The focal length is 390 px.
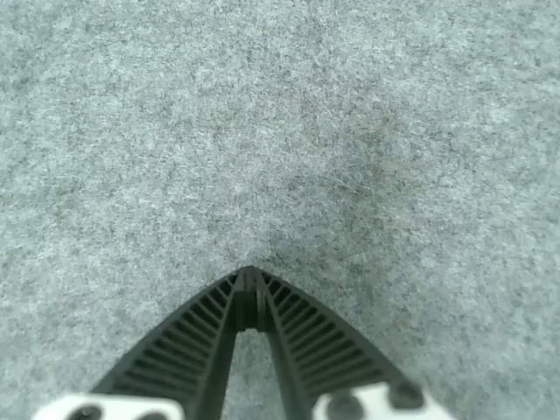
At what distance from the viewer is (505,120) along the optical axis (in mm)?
179

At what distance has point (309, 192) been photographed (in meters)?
0.17

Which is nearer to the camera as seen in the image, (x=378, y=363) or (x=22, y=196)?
(x=378, y=363)

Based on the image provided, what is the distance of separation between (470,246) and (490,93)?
74 mm

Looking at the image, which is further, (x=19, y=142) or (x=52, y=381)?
(x=19, y=142)

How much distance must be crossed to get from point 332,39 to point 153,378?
6.46 inches

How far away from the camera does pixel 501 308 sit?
15.5cm

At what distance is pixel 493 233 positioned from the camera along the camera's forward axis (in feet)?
0.54

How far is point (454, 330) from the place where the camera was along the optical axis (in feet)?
0.50

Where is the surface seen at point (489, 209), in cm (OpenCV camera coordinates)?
(8.8, 0.0, 16.7)

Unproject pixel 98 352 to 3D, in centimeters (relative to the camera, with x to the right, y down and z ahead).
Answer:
(-6.7, 5.3, 14.7)

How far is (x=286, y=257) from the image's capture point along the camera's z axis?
0.527ft

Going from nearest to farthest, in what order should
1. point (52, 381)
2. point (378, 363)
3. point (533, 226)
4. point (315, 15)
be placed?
point (378, 363)
point (52, 381)
point (533, 226)
point (315, 15)

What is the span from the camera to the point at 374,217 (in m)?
0.17

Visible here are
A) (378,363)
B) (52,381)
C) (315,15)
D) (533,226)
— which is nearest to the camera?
(378,363)

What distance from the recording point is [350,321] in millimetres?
154

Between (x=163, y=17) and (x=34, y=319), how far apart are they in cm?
14.4

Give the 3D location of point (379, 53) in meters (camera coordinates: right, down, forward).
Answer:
(0.047, -0.073, 0.186)

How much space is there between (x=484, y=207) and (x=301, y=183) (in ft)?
0.26

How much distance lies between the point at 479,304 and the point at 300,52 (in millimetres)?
134

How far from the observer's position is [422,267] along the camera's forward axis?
160mm

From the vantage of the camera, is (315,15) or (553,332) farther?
(315,15)

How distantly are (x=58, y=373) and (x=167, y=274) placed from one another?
51 mm
